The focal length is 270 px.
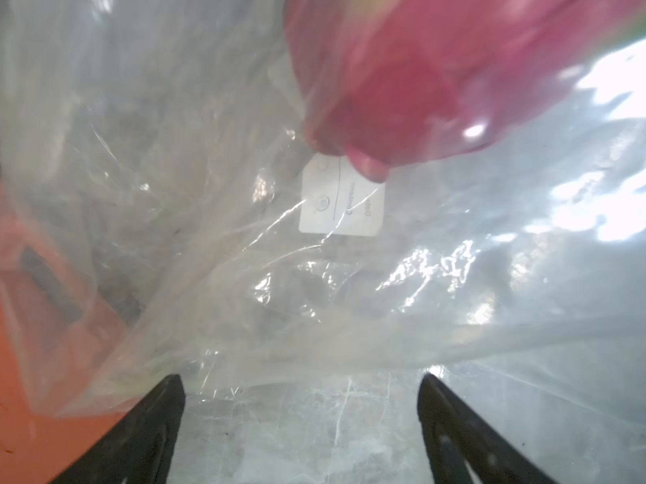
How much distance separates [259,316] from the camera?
20.7 cm

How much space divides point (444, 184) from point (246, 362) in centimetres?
18.7

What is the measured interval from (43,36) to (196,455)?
37.7 cm

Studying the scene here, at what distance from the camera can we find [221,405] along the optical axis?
0.711ft

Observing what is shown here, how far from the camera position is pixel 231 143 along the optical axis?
0.661 feet

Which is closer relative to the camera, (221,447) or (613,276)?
(613,276)

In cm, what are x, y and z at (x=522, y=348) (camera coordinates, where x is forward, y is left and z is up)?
(18.1, -12.2, -6.2)

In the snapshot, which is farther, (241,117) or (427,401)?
(241,117)

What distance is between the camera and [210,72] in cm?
20.1

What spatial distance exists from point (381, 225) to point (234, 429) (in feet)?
0.627

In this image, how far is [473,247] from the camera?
181 millimetres

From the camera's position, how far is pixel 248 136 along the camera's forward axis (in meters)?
0.199

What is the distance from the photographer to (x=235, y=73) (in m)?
0.198

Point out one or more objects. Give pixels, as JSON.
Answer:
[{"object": "fruit", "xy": [416, 75]}]

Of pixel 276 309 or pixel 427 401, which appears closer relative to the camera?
pixel 427 401

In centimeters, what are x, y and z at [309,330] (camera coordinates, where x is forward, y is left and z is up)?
(20.2, 1.1, -6.1)

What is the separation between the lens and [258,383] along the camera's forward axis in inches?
8.29

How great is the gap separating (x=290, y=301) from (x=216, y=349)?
0.243ft
